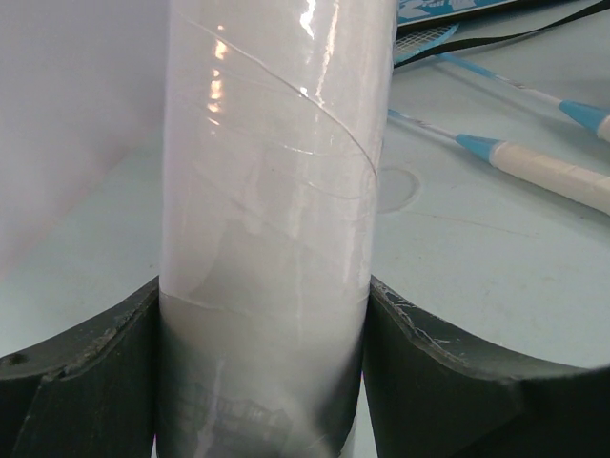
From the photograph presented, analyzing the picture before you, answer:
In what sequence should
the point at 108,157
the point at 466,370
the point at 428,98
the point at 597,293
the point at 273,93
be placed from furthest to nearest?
the point at 108,157, the point at 428,98, the point at 597,293, the point at 273,93, the point at 466,370

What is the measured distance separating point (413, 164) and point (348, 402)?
360mm

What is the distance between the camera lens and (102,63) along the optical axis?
2.089ft

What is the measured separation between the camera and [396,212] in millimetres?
404

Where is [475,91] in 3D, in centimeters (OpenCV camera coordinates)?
(19.5, -15.9, 48.8)

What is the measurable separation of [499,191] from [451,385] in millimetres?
352

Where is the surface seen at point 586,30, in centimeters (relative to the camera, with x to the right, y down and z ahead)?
(32.5, -23.0, 49.8)

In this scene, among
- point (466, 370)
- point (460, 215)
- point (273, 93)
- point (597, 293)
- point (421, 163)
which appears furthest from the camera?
point (421, 163)

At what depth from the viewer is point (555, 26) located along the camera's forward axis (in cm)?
52.2

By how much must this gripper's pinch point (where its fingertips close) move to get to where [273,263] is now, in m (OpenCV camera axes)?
(0.007, -0.010, -0.055)

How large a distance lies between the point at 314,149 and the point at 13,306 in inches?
22.32

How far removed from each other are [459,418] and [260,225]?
53 mm

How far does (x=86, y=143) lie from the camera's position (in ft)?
2.097

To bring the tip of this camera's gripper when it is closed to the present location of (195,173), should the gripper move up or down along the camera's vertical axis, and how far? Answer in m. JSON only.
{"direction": "up", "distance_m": 0.031}

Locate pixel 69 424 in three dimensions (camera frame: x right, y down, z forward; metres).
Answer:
(-0.039, 0.033, 0.065)

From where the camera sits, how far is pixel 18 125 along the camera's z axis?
554 mm

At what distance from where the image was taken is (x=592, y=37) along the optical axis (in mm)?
486

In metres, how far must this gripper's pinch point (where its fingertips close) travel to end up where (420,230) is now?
0.261

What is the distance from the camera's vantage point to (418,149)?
1.485 feet

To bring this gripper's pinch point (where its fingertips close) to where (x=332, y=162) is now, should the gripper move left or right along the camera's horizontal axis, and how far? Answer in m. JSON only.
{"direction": "right", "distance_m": 0.020}

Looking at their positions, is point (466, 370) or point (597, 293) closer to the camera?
point (466, 370)

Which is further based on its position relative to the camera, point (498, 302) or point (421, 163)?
point (421, 163)

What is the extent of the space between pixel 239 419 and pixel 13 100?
0.637 m

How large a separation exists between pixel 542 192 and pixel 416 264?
0.127 meters

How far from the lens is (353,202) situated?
0.325 feet

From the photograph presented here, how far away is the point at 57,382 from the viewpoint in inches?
2.40

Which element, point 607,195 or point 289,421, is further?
point 607,195
